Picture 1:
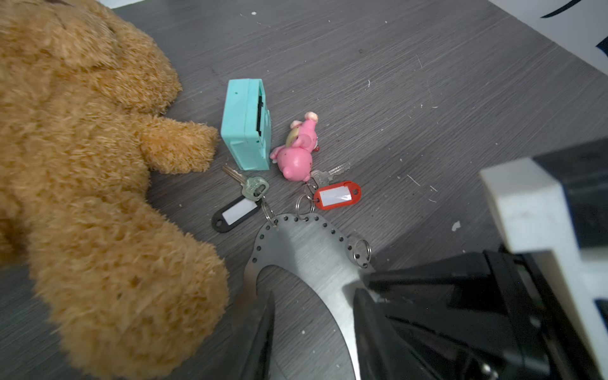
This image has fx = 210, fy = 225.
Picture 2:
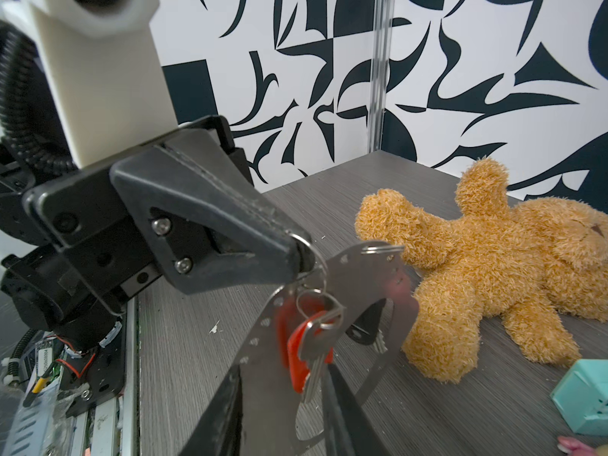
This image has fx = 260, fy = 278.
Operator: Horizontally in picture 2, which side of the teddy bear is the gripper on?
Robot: left
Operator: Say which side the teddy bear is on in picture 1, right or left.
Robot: left
